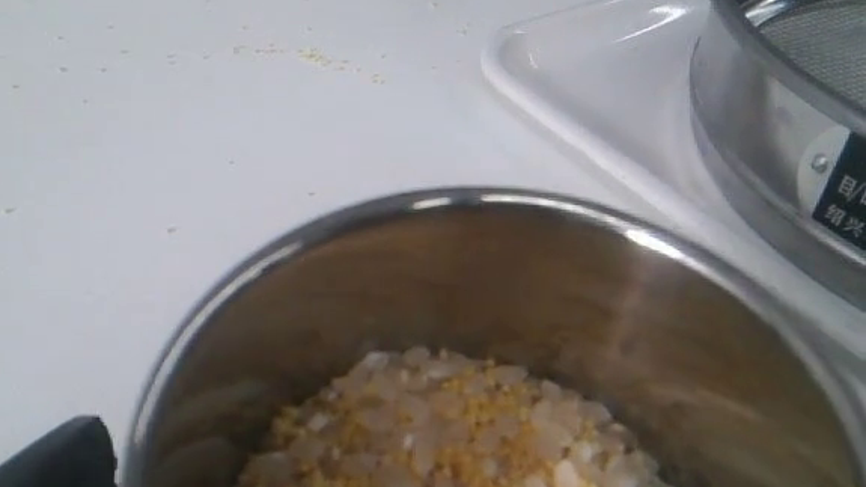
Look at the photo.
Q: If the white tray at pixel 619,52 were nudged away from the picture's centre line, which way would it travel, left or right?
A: right
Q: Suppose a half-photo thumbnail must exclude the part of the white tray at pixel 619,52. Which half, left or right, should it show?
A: left
